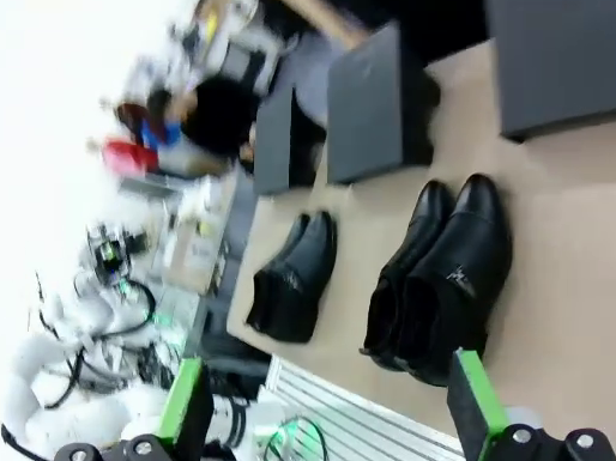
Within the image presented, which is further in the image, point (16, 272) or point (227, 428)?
point (16, 272)

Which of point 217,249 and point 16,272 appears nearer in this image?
point 217,249

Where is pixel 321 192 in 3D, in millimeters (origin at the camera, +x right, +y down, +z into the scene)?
(30, -85, 956)

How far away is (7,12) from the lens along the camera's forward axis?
151.33 inches

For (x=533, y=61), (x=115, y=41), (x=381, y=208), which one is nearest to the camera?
(x=533, y=61)

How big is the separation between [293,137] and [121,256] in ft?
1.76

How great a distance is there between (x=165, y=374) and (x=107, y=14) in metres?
4.52

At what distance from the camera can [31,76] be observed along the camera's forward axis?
4212 millimetres

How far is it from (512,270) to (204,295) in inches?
66.39

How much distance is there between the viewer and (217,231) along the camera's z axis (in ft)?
6.75

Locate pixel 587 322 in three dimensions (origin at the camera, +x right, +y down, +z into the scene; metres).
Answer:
(0.288, 0.092, 0.375)

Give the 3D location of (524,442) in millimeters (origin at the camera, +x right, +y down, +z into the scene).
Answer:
(60, 58, 99)

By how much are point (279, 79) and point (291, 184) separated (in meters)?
3.38

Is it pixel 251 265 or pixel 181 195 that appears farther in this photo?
pixel 181 195

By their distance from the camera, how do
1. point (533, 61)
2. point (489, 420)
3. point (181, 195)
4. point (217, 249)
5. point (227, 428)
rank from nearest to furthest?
point (489, 420) → point (533, 61) → point (227, 428) → point (217, 249) → point (181, 195)

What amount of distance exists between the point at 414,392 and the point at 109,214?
15.700ft

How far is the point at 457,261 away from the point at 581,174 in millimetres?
183

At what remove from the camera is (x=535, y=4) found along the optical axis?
424 mm

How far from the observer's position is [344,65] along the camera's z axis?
2.593 ft

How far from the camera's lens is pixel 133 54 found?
4.95 m

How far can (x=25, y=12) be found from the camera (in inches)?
156.32

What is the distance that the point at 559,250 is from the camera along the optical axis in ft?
1.42

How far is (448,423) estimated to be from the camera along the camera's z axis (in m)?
0.48
